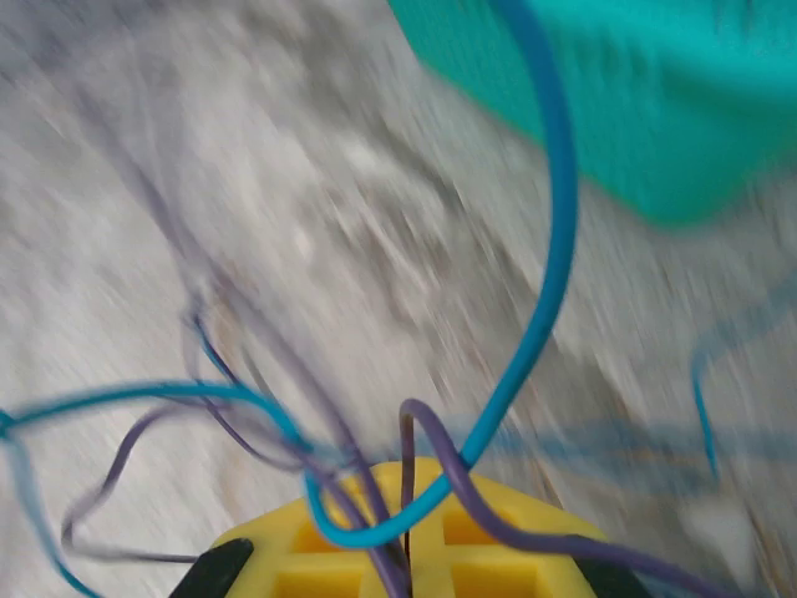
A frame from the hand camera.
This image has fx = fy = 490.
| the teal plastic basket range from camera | 136mm |
